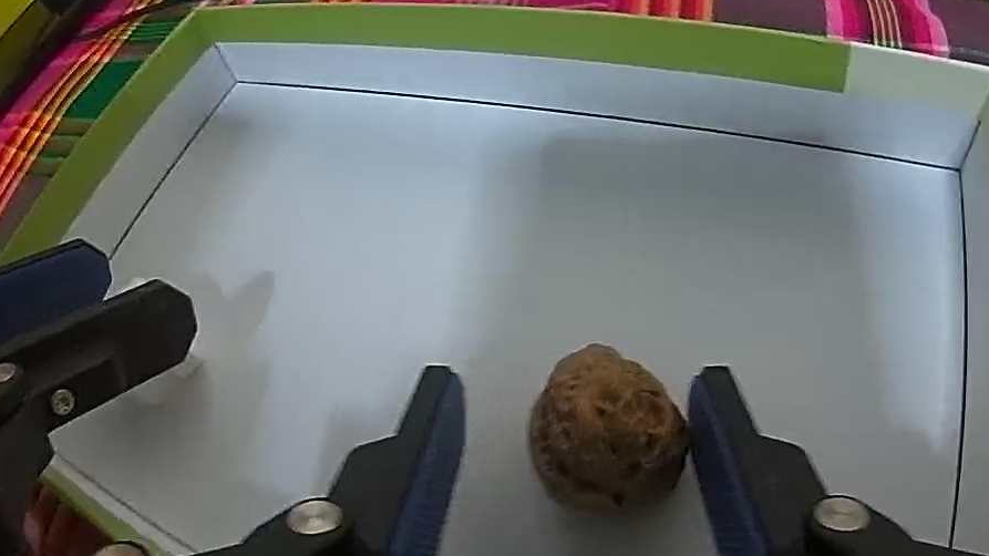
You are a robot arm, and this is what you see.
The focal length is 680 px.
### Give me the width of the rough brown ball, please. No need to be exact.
Maybe 3 cm.

